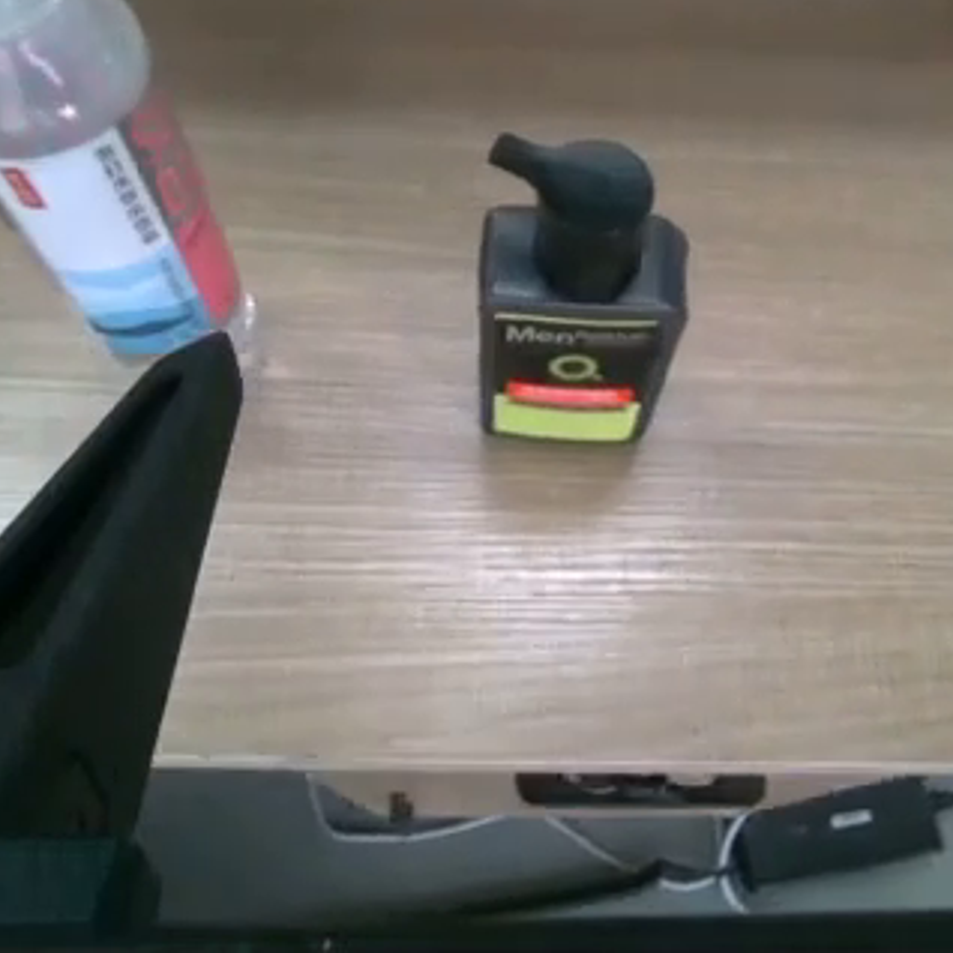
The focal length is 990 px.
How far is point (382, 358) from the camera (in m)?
0.39
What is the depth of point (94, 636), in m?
0.08
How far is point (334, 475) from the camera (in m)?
0.37
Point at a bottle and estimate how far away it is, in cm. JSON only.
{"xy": [582, 259], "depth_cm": 26.7}
